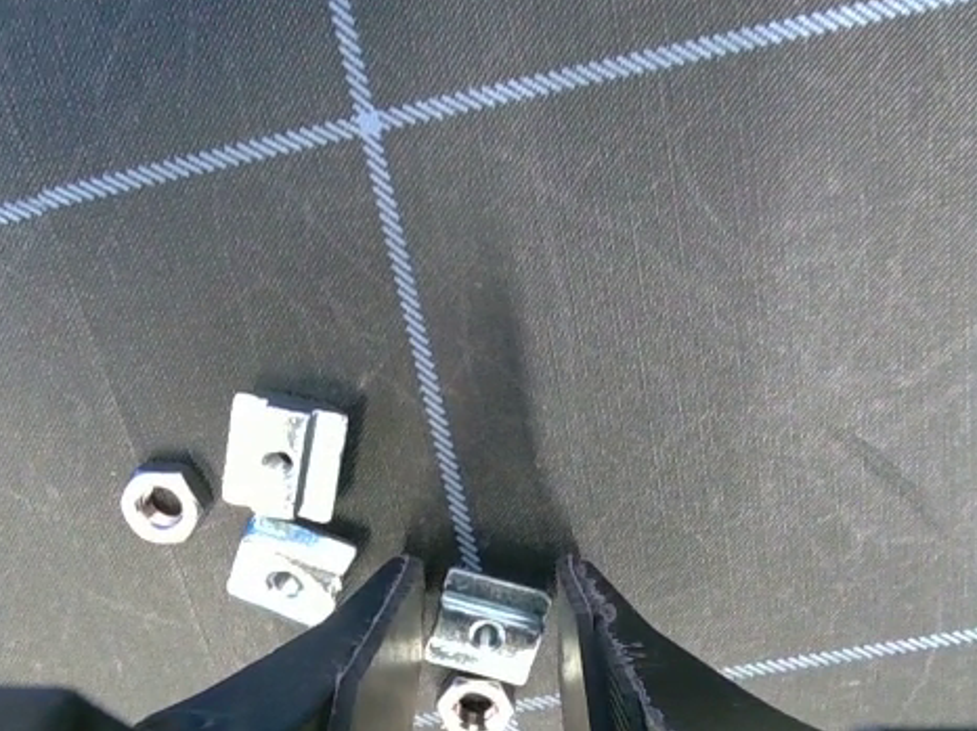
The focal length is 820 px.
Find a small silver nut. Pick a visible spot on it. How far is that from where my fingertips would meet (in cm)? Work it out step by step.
Where the fingertips would meet: pixel (486, 586), depth: about 14.9 cm
Small silver nut: pixel (166, 497), depth: about 14.8 cm
Ahead = object depth - fingertip depth = 14.8 - 14.9 = -0.1 cm
Right of the fingertips: about -5.8 cm
Down from the fingertips: about -1.6 cm
Straight-line distance = sqrt(ahead^2 + right^2 + down^2) = sqrt((-0.1)^2 + (-5.8)^2 + (-1.6)^2) = 6.0 cm
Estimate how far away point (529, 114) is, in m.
0.12
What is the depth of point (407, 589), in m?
0.13
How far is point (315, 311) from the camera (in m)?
0.14
